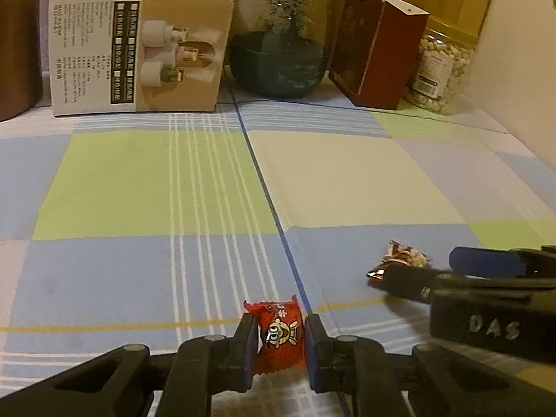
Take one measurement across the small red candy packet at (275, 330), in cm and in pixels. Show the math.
Physical size ≈ 3.0 cm
Edge pixels: (271, 300), (281, 370)
Size in the image = √((281 − 271)² + (370 − 300)²) = 71 px
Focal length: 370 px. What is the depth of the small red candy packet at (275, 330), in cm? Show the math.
Distance = focal length × physical size / size in the image = 370 × 3.0 / 71 = 15.6 cm
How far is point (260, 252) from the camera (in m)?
0.242
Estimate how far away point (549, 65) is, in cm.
42.6
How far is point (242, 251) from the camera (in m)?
0.240
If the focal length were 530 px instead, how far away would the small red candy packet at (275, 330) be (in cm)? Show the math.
Distance = focal length × physical size / size in the image = 530 × 3.0 / 71 = 22.4 cm
